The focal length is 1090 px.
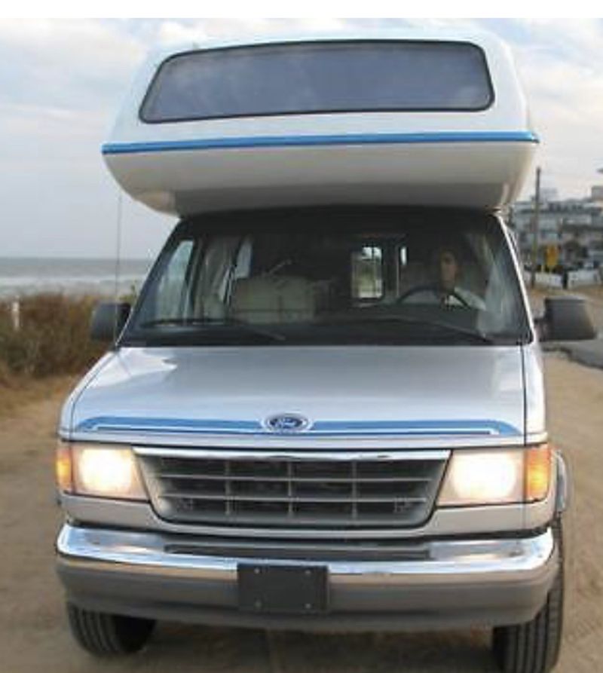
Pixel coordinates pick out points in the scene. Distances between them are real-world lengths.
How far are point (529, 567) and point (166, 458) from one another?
4.55 feet

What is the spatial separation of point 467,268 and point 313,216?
0.81 metres

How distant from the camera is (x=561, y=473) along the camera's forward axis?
15.3ft

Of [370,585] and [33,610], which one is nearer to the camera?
[370,585]

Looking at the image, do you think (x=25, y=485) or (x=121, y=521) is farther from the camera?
(x=25, y=485)

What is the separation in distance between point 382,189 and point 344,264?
440 millimetres

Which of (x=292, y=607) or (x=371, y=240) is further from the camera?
(x=371, y=240)

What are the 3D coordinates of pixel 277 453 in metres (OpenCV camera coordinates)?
(-0.09, 0.42, 3.97)

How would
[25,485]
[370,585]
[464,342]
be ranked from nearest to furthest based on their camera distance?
[370,585]
[464,342]
[25,485]

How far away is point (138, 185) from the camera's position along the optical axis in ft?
16.7

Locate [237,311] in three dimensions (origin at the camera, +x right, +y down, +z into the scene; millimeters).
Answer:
(-309, -119, 5258)

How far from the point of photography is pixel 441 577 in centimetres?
393

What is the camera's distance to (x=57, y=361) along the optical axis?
14344 mm

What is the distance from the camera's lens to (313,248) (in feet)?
17.9

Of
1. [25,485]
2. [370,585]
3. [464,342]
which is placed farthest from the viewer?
[25,485]

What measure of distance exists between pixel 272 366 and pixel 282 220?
1.19 meters

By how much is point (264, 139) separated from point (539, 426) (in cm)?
171

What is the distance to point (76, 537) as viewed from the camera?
4227 mm

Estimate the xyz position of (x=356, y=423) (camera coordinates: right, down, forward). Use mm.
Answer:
(198, 316, 3963)

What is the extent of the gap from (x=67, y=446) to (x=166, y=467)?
417mm

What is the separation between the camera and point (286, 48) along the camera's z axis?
5176 mm

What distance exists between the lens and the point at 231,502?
4090 millimetres

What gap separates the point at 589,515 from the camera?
727cm
